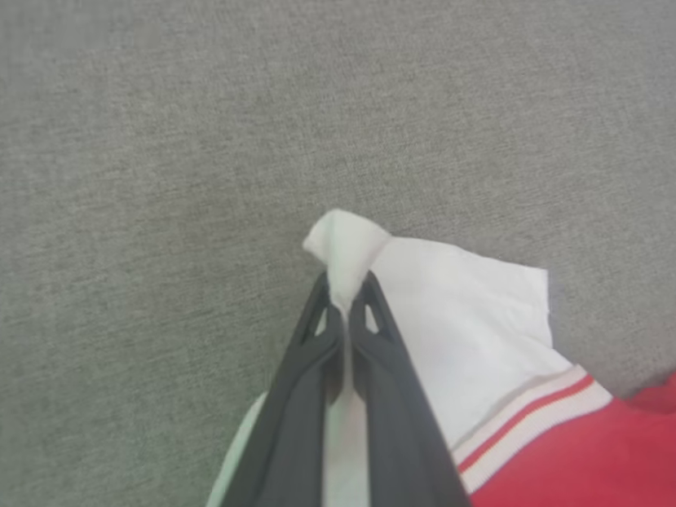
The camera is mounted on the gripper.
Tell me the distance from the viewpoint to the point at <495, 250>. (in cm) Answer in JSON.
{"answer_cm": 16.7}
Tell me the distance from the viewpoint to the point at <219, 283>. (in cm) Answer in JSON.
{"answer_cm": 14.8}
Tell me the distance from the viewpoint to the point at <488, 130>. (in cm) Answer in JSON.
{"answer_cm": 17.6}
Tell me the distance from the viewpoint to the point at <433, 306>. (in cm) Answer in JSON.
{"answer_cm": 15.1}
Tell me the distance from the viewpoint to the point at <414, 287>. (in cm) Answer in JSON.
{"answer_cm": 15.2}
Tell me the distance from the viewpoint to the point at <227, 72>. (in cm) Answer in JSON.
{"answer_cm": 16.2}
